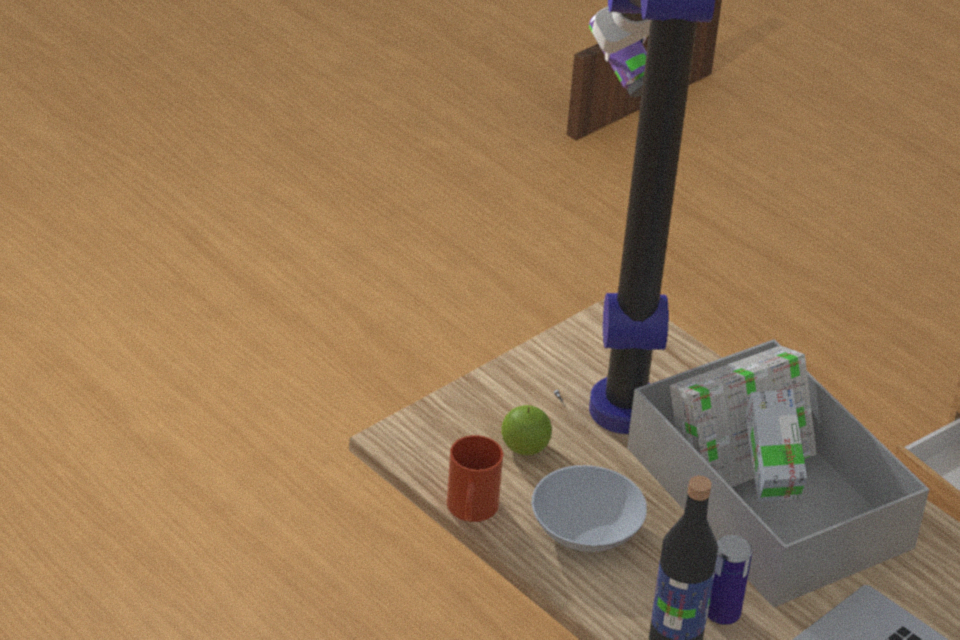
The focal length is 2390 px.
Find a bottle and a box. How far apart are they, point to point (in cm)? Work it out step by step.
Bottle: at (686, 571), depth ≈ 322.3 cm
Box: at (775, 445), depth ≈ 345.0 cm
Gap in the image plane ≈ 21.6 cm
Depth gap = 345.0 - 322.3 = 22.7 cm
Straight-line distance = sqrt(gap in the image plane^2 + depth gap^2) = sqrt(21.6^2 + 22.7^2) = 31.3 cm
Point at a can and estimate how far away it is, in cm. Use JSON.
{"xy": [730, 579], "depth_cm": 332.5}
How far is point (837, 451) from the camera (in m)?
3.630
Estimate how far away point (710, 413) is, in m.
3.523
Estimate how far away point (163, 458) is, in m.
4.862
